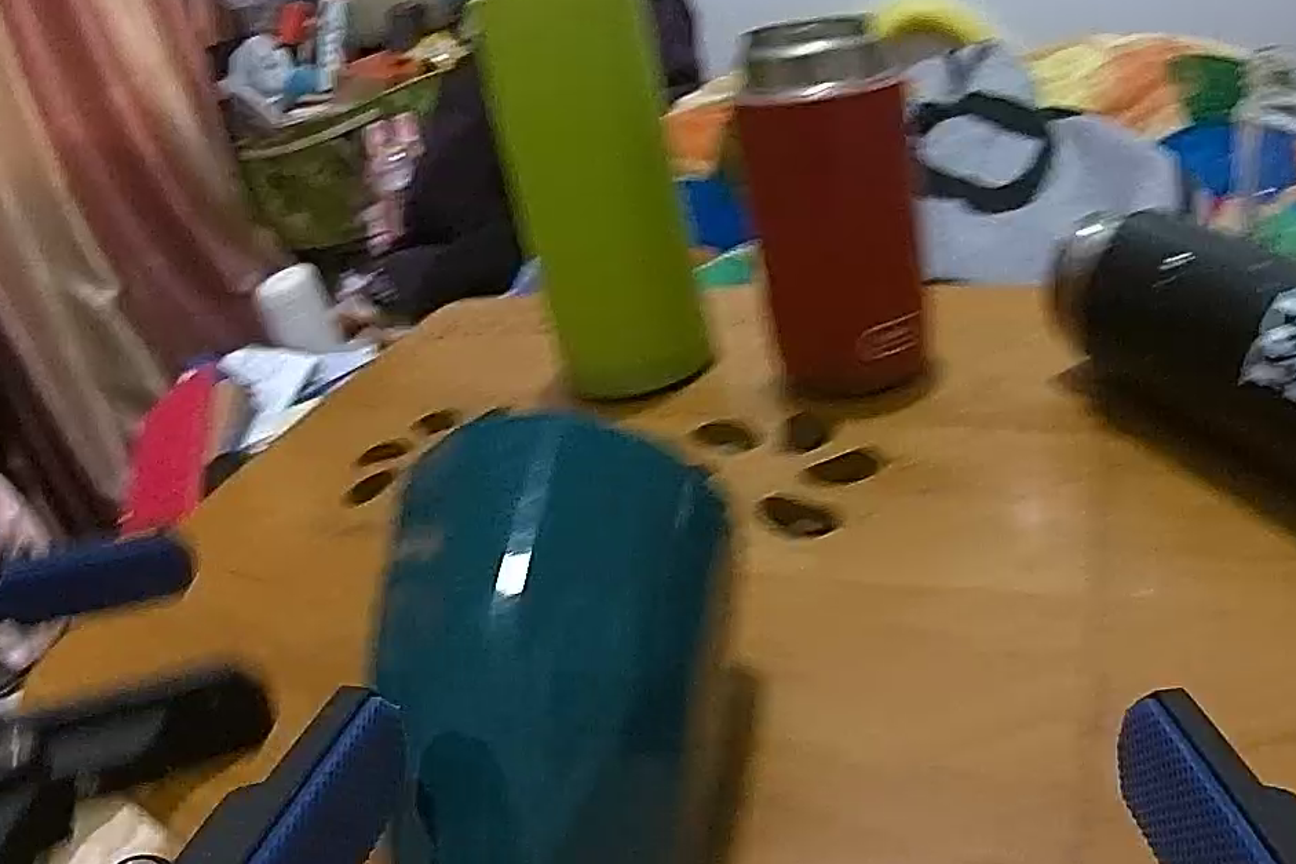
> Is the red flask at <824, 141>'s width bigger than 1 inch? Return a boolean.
true
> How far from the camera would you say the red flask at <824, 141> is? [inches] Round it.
10 inches.
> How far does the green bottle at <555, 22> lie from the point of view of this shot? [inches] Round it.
About 10 inches from the camera.
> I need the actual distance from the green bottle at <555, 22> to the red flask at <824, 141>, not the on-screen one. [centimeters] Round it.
About 10 centimeters, straight-line.
